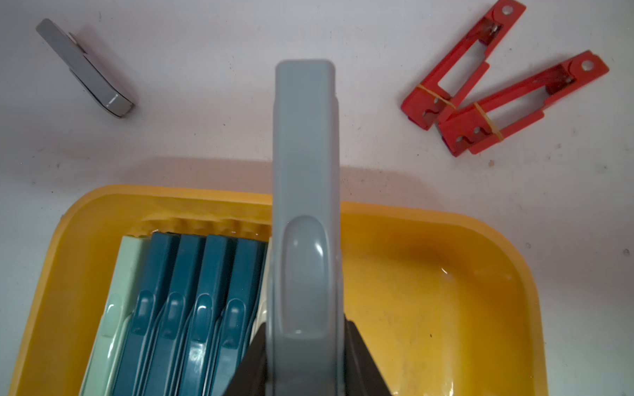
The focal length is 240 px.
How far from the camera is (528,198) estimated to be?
233mm

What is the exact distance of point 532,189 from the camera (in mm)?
234

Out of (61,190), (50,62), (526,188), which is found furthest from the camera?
(50,62)

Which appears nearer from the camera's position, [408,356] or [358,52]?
[408,356]

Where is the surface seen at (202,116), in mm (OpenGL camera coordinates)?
(-135, 90, -278)

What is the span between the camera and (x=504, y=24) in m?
0.245

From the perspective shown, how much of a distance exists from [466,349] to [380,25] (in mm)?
326

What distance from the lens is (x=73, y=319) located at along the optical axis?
0.199m

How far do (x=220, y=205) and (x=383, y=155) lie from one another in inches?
6.60

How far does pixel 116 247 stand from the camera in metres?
0.226

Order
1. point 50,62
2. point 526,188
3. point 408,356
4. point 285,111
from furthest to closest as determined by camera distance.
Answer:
point 50,62, point 526,188, point 408,356, point 285,111

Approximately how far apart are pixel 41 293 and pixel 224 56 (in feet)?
0.913

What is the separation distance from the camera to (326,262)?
0.083m

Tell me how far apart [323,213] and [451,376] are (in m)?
0.215

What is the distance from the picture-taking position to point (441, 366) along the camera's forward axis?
0.205 metres

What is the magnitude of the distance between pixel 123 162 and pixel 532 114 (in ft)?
1.431

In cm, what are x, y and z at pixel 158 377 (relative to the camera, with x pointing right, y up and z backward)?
(-13.3, -14.0, -19.2)

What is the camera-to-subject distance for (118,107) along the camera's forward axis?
26.7cm

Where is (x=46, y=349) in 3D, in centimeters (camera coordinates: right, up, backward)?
(-21.8, -11.4, -18.3)

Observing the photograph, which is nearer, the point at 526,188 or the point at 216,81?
the point at 526,188

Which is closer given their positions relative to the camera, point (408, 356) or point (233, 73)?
point (408, 356)

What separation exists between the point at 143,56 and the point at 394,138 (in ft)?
1.084

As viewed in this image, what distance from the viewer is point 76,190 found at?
0.894ft
